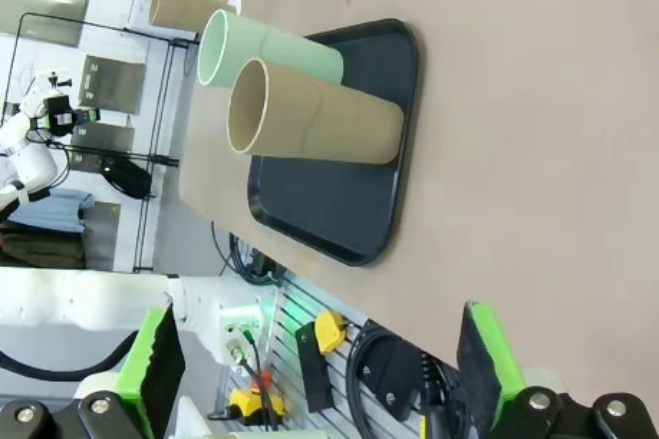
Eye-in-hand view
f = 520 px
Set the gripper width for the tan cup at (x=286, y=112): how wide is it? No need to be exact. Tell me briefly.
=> 7 centimetres
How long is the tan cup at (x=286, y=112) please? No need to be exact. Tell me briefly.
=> 17 centimetres or so.
